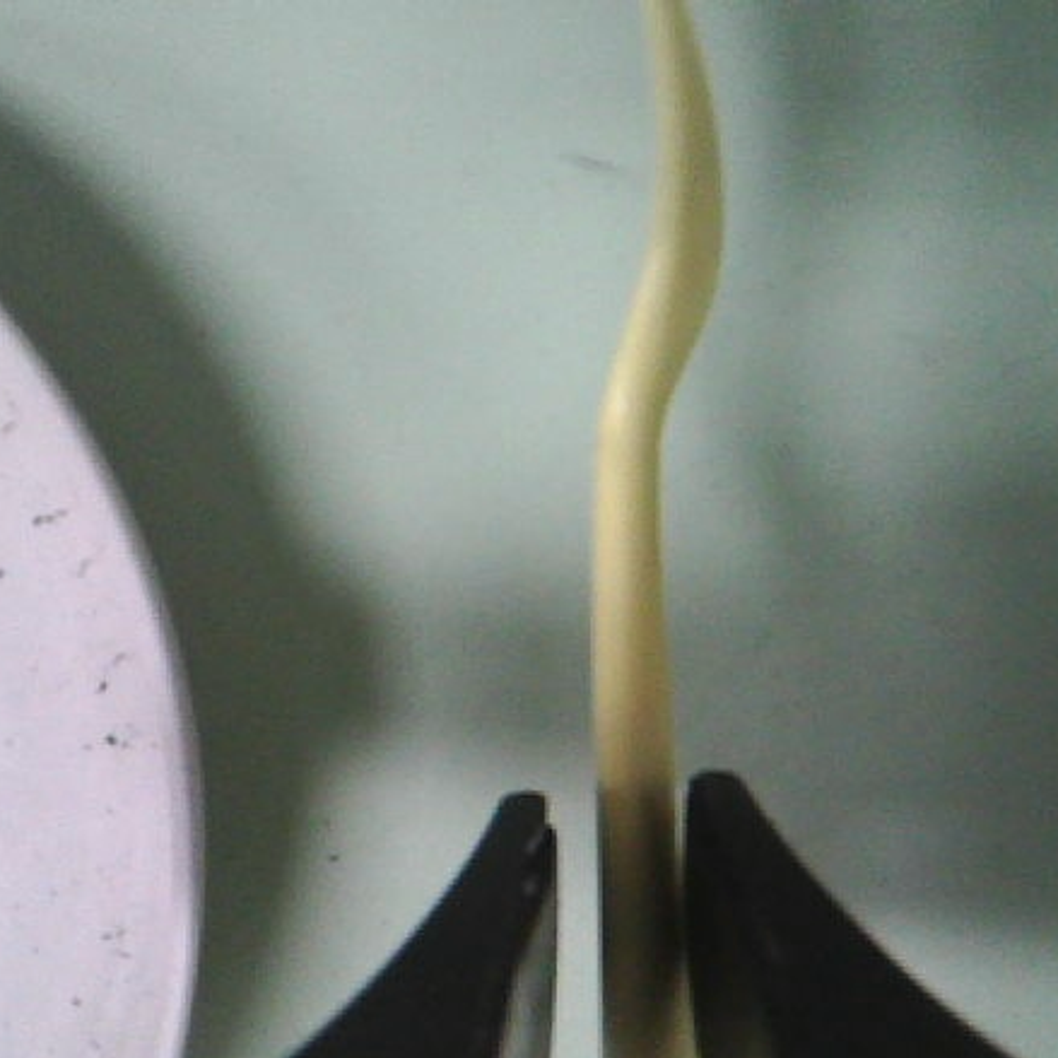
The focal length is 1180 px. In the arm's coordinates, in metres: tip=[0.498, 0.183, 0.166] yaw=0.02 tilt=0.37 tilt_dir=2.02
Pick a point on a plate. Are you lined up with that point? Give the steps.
Plate: pixel (20, 770)
Spot straight below the gripper: (640, 876)
Gap right in the picture ≈ -0.088 m
Gap up in the picture ≈ 0.004 m
Picture right, in the arm's axes = (cos(yaw), sin(yaw)) = (cos(0.02), sin(0.02)) = (1.000, 0.020)
Picture up, in the arm's axes = (-sin(yaw), cos(yaw)) = (-0.020, 1.000)
Move = gap right × picture right + gap up × picture up = -0.088 × (1.000, 0.020) + 0.004 × (-0.020, 1.000) = (-0.088, 0.002) m
Goal = tip + move = (0.498, 0.183) + (-0.088, 0.002) = (0.410, 0.185) m
Length of the move = √((-0.088)² + 0.002²) = 0.088 m
Lined up (within 0.02 m)? 0.088 ≥ 0.02, so no
